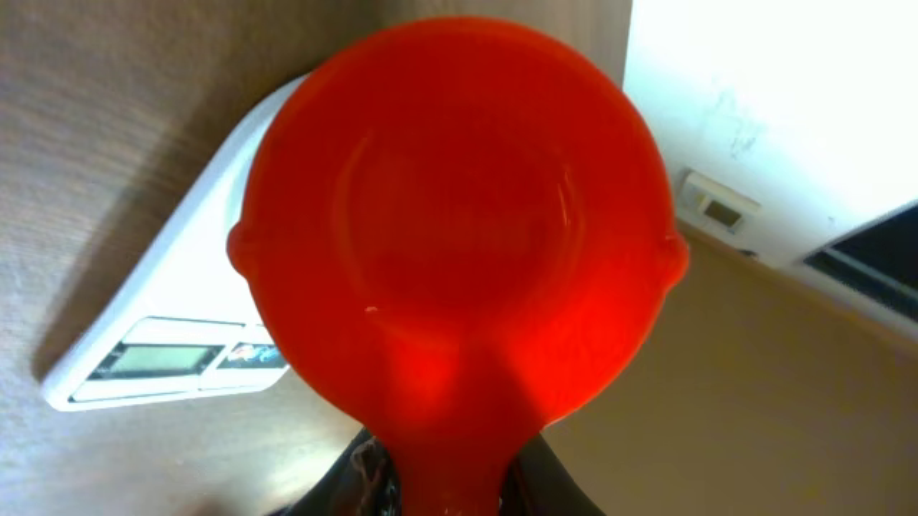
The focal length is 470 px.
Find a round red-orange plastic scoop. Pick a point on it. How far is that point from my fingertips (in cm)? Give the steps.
Where the fingertips would meet: pixel (455, 423), depth ≈ 9.5 cm
Round red-orange plastic scoop: pixel (456, 248), depth ≈ 8.9 cm
Forward = object depth - fingertip depth = 8.9 - 9.5 = -0.6 cm
Right of the fingertips ≈ 0.0 cm
Down from the fingertips ≈ -3.6 cm
Straight-line distance = √(forward² + right² + down²) = √((-0.6)² + 0.0² + (-3.6)²) = 3.6 cm
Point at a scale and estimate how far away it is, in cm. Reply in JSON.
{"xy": [177, 344], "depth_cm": 23.8}
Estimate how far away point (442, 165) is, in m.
0.087
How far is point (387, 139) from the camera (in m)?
0.085
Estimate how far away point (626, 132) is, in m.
0.081
